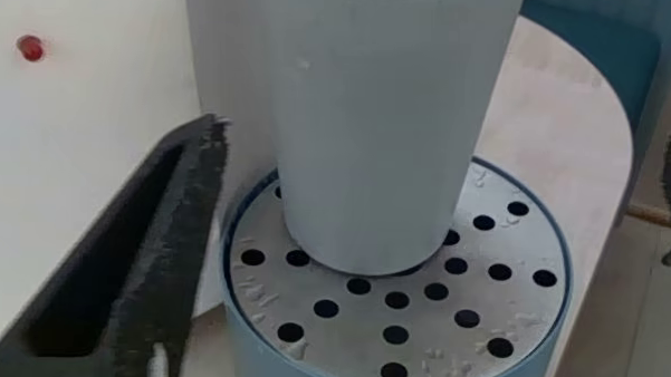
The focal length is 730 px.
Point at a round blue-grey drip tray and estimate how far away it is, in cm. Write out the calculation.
Position in the image: (390, 364)
Edges: (231, 335), (566, 311)
Size in pixels = √((566 - 231)² + (335 - 311)²) = 336 px
True size ≈ 11.2 cm
Distance from the camera = focal length × true size / size in pixels = 730 × 11.2 / 336 = 24.3 cm
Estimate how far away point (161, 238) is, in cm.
10.3
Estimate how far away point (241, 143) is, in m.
0.255
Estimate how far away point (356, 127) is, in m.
0.206
